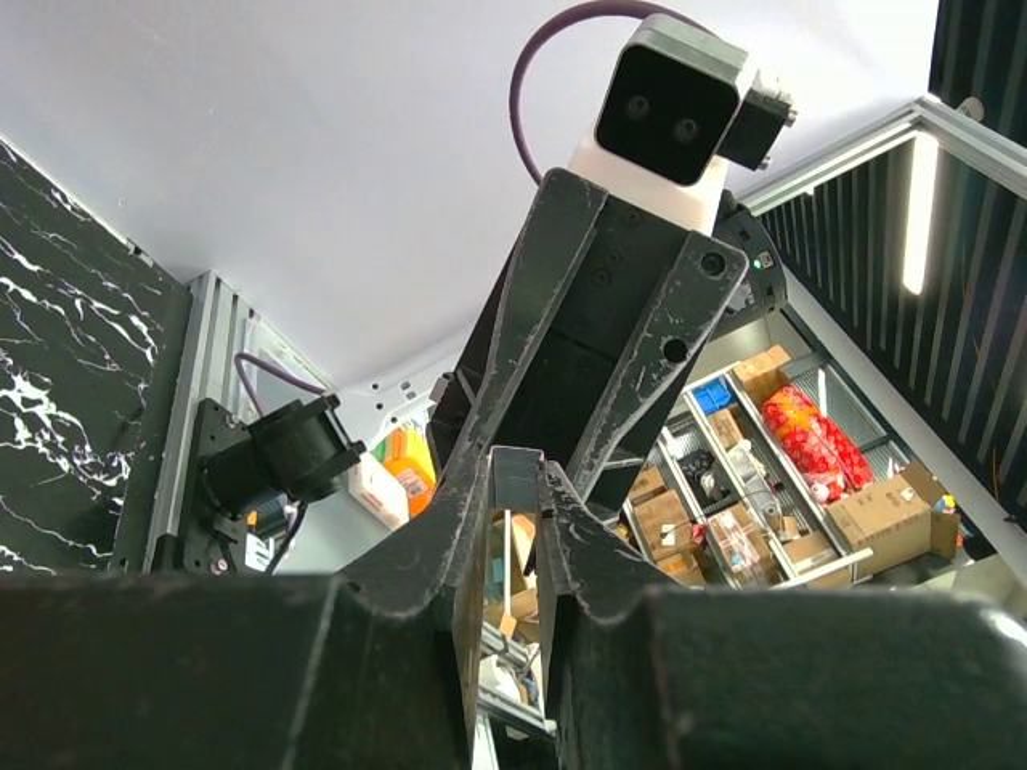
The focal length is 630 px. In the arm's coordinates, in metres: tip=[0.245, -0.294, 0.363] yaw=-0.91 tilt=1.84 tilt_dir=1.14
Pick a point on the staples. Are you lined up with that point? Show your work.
Staples: pixel (517, 480)
Going straight down, the gripper lands at: (507, 471)
Error right in the picture ~ 0.004 m
Error up in the picture ~ 0.000 m
Picture right, in the arm's axes = (cos(yaw), sin(yaw)) = (cos(-0.91), sin(-0.91)) = (0.614, -0.790)
Picture up, in the arm's axes = (-sin(yaw), cos(yaw)) = (0.790, 0.614)
Move = error right * picture right + error up * picture up = 0.004 * (0.614, -0.790) + 0.000 * (0.790, 0.614) = (0.002, -0.003) m
Target = tip + move = (0.245, -0.294) + (0.002, -0.003) = (0.247, -0.297) m
Length of the move = sqrt(0.002**2 + (-0.003)**2) = 0.004 m
Lined up (within 0.02 m)? 0.004 < 0.02, so yes
